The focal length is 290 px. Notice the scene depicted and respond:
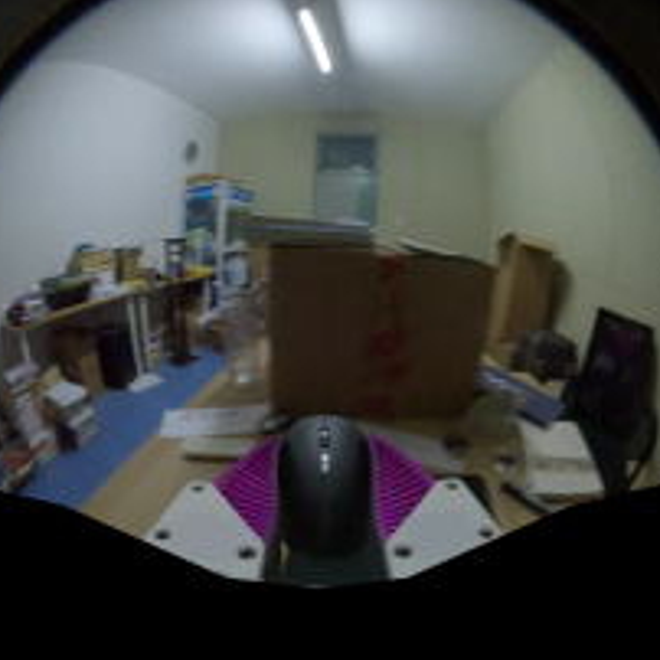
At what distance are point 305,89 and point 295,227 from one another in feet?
12.20

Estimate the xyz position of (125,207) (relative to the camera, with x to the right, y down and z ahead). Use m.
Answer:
(-2.024, -1.233, 2.103)

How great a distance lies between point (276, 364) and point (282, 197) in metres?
3.88

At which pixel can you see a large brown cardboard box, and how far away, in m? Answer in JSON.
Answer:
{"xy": [380, 318], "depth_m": 0.469}

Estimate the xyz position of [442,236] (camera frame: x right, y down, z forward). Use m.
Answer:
(1.582, -1.292, 3.628)

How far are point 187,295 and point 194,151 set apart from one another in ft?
6.92

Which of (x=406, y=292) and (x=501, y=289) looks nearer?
(x=406, y=292)

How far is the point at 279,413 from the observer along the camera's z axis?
0.51 metres

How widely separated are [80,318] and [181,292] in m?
1.03

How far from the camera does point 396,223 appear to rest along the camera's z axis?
3.68 meters

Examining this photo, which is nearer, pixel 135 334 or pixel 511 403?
pixel 511 403

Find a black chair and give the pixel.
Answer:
(615, 383)

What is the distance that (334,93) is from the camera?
2803 mm

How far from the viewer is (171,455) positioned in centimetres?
36.8

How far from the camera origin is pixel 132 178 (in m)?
2.07

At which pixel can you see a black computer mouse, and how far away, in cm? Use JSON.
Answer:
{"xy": [321, 491], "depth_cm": 11.0}

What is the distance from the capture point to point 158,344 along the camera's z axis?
7.637ft

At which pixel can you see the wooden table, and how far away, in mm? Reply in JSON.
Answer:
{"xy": [158, 465], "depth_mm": 340}

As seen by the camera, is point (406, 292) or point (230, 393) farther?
point (230, 393)

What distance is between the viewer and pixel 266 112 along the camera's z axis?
333.4 cm

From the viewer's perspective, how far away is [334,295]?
458 mm
